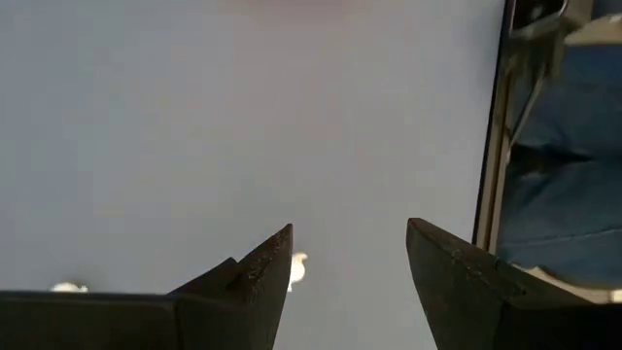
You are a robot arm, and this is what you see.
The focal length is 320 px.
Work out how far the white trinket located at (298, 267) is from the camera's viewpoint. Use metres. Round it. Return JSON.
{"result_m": 0.22}
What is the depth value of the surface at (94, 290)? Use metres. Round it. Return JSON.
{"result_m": 0.19}
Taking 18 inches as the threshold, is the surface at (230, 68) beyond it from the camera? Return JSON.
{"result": false}
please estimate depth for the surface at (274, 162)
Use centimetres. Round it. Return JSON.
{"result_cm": 22}
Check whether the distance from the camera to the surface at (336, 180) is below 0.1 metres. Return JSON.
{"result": false}
